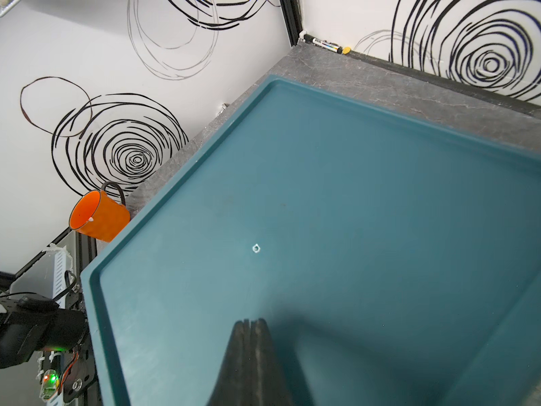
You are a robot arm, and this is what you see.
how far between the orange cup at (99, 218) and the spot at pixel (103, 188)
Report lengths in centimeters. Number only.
17.6
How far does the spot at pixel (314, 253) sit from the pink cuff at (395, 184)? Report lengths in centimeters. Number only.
Can't see any pink cuff.
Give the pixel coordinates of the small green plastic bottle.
Not in view.
